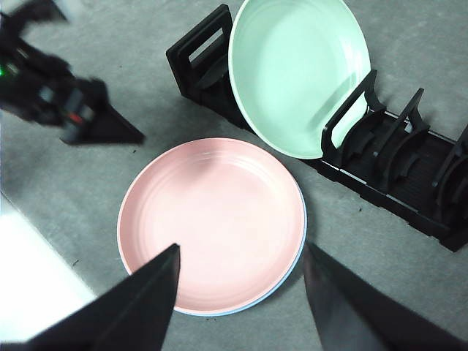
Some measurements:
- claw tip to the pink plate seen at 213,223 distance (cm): 26
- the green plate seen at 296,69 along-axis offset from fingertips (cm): 30
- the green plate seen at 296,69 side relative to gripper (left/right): right
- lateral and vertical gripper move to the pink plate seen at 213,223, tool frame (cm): left: 3, down: 12
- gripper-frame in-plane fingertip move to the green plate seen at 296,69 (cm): right: 7, up: 5
